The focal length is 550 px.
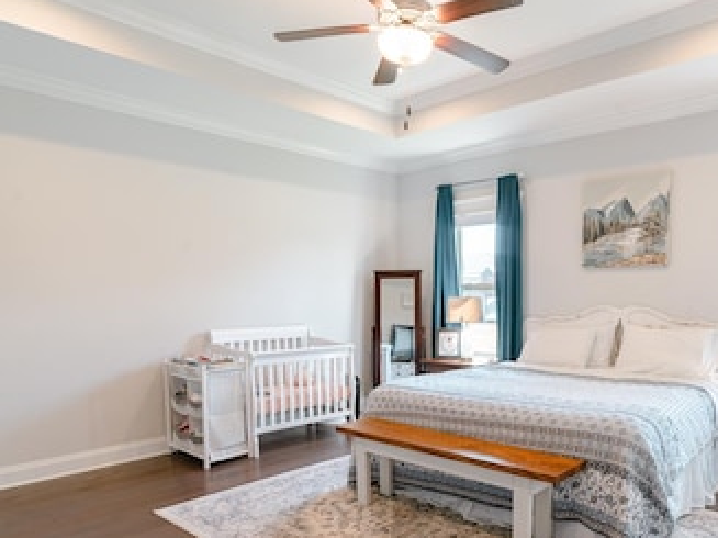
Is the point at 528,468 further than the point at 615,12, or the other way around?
the point at 615,12

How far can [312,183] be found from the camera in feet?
19.0

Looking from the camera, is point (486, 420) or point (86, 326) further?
point (86, 326)

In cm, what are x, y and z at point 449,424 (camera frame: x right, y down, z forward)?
(54, 91, 309)

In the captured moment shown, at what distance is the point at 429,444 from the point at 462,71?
3.00m

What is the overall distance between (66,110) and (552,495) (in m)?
4.15

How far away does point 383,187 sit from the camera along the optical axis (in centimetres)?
644

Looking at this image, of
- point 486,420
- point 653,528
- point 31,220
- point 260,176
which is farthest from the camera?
point 260,176

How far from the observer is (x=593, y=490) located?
94.5 inches

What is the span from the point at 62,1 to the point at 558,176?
3.72m

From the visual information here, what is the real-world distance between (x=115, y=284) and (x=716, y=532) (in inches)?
173

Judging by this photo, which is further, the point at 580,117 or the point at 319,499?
the point at 580,117

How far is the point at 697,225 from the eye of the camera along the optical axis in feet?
13.0

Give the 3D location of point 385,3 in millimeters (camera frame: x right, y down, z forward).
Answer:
(157, -1205, 2735)

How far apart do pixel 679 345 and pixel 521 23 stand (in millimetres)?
2453

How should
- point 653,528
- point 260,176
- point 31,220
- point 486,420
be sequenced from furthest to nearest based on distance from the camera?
point 260,176, point 31,220, point 486,420, point 653,528

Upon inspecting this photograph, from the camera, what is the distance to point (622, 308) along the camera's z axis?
170 inches

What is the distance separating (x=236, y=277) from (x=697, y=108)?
4.05 meters

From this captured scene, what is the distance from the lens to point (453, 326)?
5.86m

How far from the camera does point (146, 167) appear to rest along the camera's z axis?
4794mm

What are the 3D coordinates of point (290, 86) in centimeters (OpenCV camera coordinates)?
(-46, -137, 464)

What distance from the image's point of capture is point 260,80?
448 cm

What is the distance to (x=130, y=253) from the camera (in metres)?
4.67
